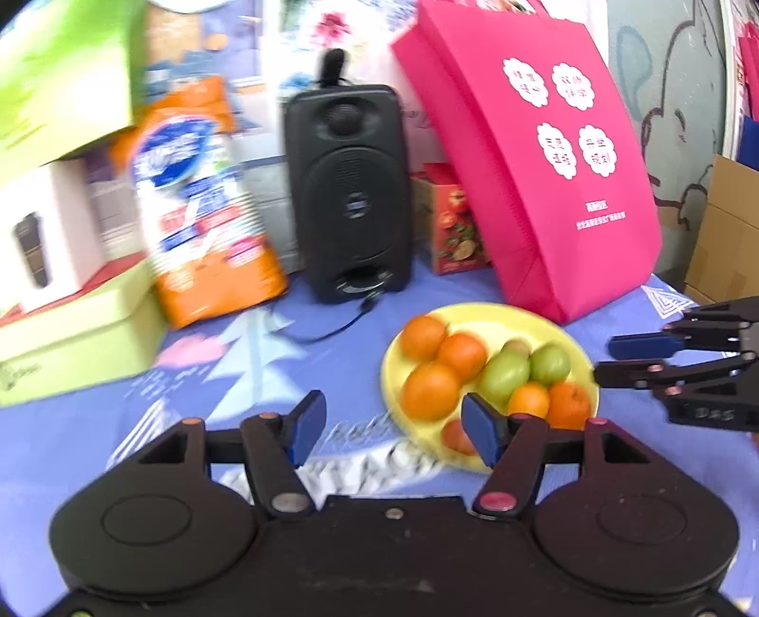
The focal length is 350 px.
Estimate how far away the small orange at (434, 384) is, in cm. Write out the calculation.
Actual size ≈ 4.5 cm
Edges: (417, 420), (445, 365)
Apparent size = √((445 − 417)² + (420 − 365)²) = 62 px
Distance = focal length × actual size / apparent size = 350 × 4.5 / 62 = 25.4 cm
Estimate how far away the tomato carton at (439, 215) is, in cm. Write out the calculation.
Actual size ≈ 13.9 cm
Edges: (423, 168), (460, 271)
Apparent size = √((460 − 423)² + (271 − 168)²) = 109 px
Distance = focal length × actual size / apparent size = 350 × 13.9 / 109 = 44.6 cm
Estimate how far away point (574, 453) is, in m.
0.086
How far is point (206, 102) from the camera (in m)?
0.321
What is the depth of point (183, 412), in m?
0.262
